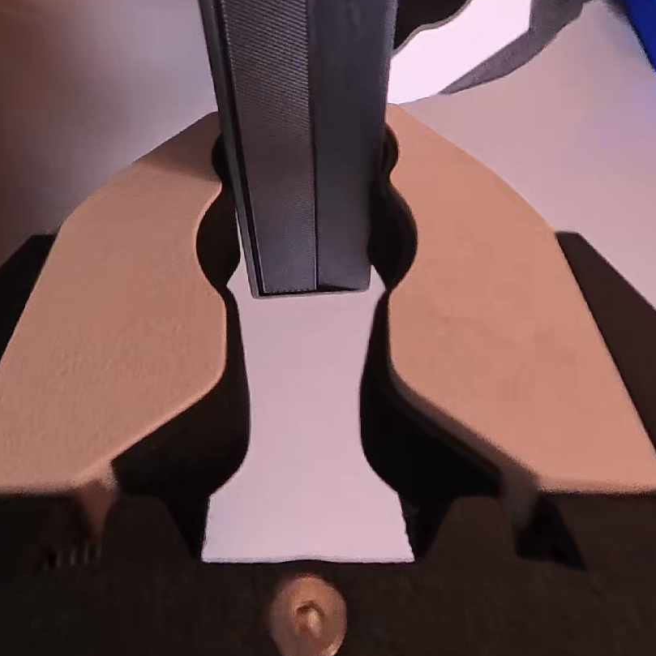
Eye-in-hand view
is point (84,19) nearer to camera compared to point (168,425)
True or false? Answer: false
What is the depth value of point (364,247)? Answer: ~121 mm
what depth is point (233,100) at Answer: ~85 mm
